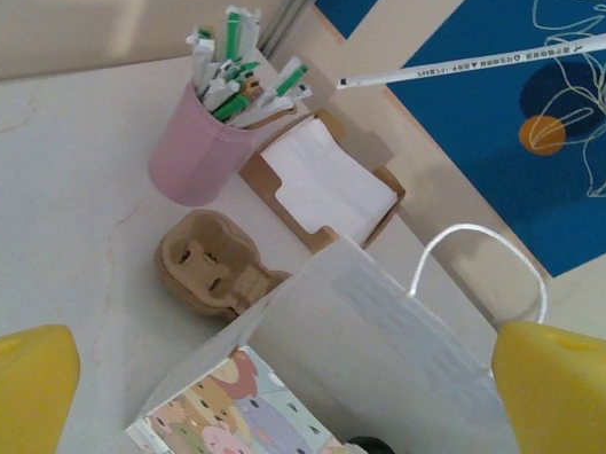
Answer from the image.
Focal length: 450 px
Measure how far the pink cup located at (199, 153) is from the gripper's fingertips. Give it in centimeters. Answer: 43.6 cm.
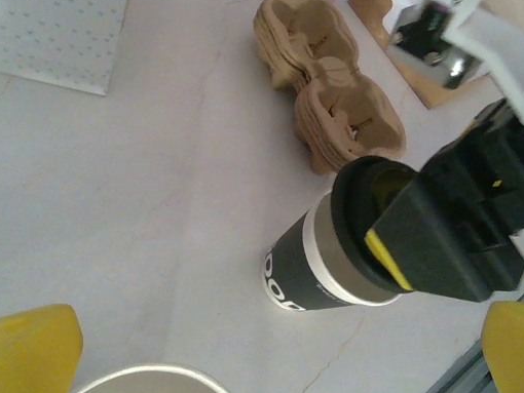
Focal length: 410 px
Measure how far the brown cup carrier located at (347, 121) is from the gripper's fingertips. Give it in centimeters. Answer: 37.3 cm.
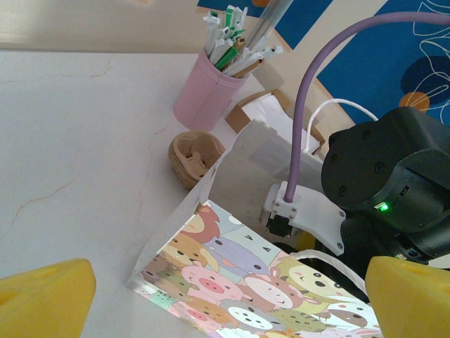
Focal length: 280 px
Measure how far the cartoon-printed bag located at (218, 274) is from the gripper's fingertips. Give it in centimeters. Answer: 17.4 cm.
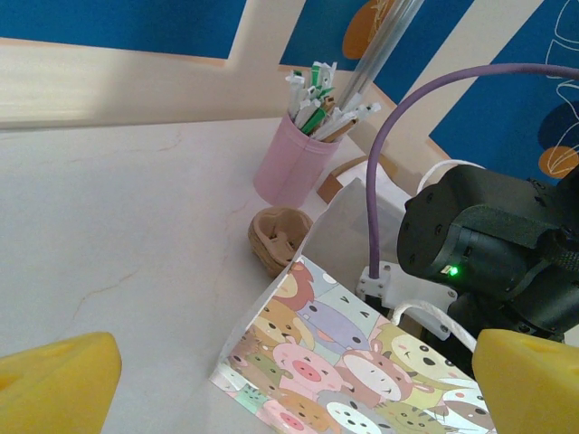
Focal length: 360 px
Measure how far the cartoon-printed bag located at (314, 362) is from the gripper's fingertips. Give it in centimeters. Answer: 19.6 cm.
